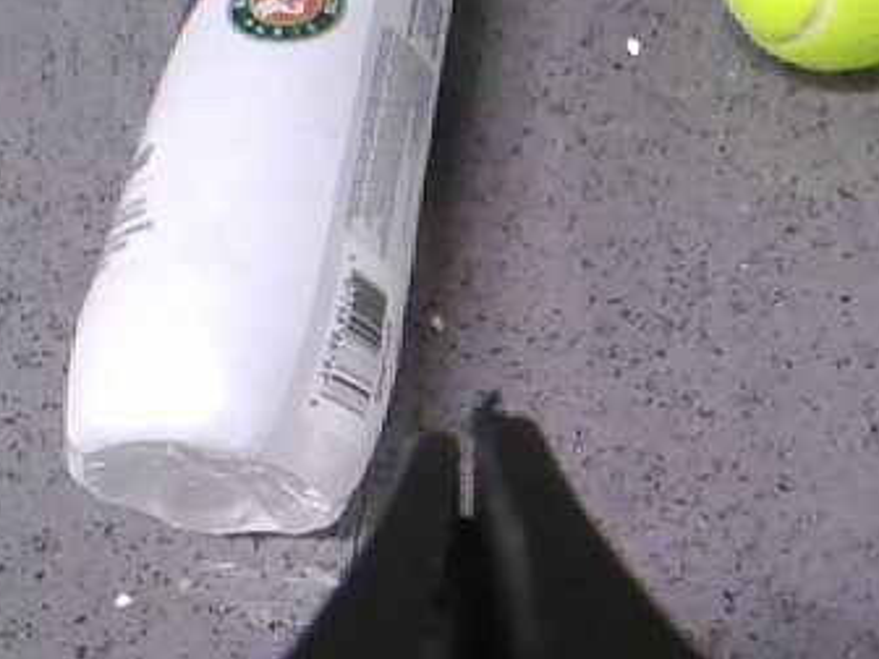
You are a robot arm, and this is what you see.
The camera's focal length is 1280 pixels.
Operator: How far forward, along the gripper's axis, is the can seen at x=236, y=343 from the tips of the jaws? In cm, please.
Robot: 13.3 cm
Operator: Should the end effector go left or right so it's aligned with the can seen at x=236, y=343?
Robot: Left
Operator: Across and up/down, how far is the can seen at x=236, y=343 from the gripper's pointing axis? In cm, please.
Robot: Left 4.6 cm, down 5.3 cm
